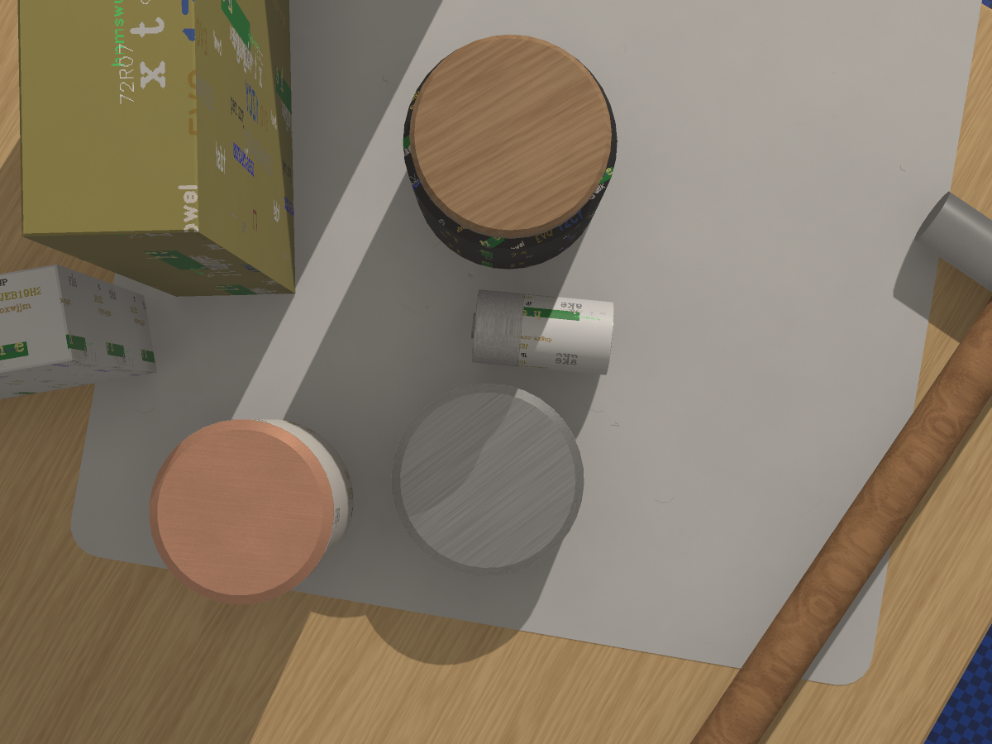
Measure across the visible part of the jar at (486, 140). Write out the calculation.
Real size ≈ 8.5 cm
Edge pixels: (410, 104), (602, 195)
Size in pixels = √((602 − 410)² + (195 − 104)²) = 212 px
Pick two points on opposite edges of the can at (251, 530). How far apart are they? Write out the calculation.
Real size ≈ 7.3 cm
Edge pixels: (251, 419), (251, 603)
Size in pixels = 603 − 419 = 184 px
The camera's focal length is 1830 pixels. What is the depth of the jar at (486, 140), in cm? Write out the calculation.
Distance from the camera = focal length × real size / size in pixels = 1830 × 8.5 / 212 = 73.4 cm
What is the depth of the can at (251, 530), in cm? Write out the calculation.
Distance from the camera = focal length × real size / size in pixels = 1830 × 7.3 / 184 = 72.6 cm
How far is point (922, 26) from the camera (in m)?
0.844
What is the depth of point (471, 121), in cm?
71.8
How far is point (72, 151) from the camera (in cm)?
56.6
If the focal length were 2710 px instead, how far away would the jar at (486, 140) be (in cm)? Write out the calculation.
Distance from the camera = focal length × real size / size in pixels = 2710 × 8.5 / 212 = 108.7 cm
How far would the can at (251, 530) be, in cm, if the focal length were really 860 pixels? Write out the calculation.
Distance from the camera = focal length × real size / size in pixels = 860 × 7.3 / 184 = 34.1 cm
